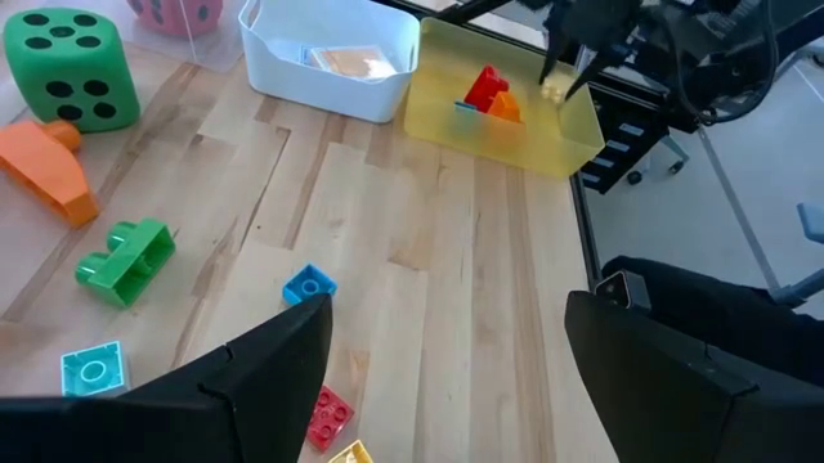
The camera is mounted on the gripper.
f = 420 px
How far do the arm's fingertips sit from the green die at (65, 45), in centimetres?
42.1
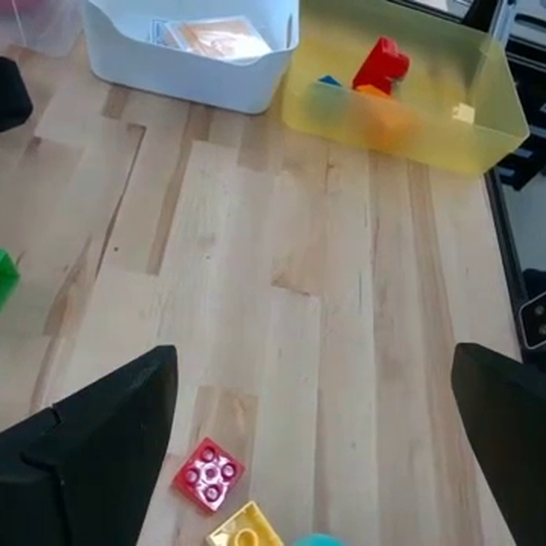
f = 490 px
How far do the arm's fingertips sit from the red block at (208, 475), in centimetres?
21.8
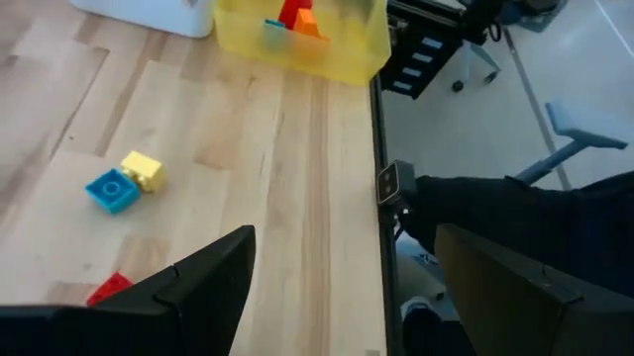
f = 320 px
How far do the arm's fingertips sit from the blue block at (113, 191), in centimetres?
28.8
